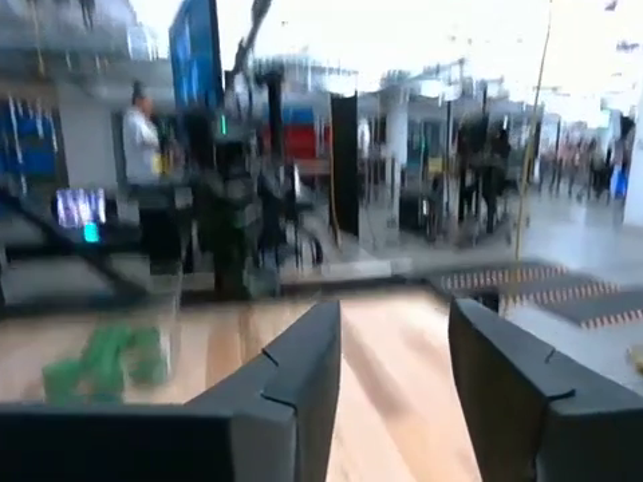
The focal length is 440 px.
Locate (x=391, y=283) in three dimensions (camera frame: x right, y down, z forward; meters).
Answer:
(0.140, 0.083, 0.849)

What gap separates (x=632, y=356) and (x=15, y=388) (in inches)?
113.45

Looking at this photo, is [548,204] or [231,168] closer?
[231,168]

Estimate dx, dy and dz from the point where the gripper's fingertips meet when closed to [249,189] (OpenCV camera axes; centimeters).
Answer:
(-12.0, -9.3, 52.7)

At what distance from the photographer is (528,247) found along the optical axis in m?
4.792

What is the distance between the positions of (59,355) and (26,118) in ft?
15.480

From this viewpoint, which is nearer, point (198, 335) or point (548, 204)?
point (198, 335)

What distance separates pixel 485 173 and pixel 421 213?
2.970ft

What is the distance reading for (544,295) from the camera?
3.373 m

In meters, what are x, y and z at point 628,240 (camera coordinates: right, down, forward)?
(3.580, -0.009, 4.796)

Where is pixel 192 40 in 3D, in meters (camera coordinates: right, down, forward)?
(-0.352, -0.548, 1.207)

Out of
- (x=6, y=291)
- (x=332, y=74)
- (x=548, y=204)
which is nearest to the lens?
(x=6, y=291)

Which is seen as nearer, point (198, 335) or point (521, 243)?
point (198, 335)

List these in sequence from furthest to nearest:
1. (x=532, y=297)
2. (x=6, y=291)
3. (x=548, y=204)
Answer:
(x=548, y=204) > (x=532, y=297) > (x=6, y=291)

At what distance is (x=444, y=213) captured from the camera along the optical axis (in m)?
5.323

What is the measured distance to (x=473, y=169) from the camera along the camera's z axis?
512.7cm

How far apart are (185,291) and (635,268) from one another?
4403 mm

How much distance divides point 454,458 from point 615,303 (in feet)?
11.587

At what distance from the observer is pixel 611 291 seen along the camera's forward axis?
343.4cm

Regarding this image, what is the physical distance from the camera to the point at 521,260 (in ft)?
14.521

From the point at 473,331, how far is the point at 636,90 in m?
6.148

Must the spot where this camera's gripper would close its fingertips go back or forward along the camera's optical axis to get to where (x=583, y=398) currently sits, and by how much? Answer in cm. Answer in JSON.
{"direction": "back", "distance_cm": 5.1}

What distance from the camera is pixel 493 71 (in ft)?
15.767

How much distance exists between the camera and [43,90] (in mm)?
4294

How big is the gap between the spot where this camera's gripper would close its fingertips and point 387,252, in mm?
4908

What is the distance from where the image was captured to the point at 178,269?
3.320 feet

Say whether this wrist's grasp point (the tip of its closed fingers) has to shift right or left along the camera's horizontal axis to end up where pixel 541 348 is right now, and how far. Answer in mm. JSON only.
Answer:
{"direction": "right", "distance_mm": 21}
